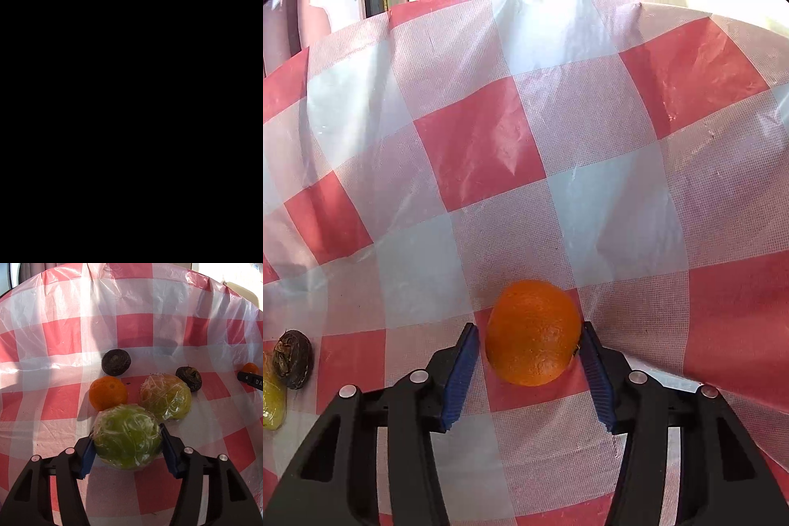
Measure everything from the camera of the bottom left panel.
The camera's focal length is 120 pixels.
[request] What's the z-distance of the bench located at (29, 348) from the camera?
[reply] 13.2 centimetres.
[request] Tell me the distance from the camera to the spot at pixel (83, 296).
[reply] 11.2 centimetres.
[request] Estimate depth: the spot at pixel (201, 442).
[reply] 11.6 centimetres.
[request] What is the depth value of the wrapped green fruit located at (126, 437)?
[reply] 8.0 centimetres.
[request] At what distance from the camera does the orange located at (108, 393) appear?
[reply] 11.8 centimetres.
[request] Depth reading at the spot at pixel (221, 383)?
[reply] 17.0 centimetres.
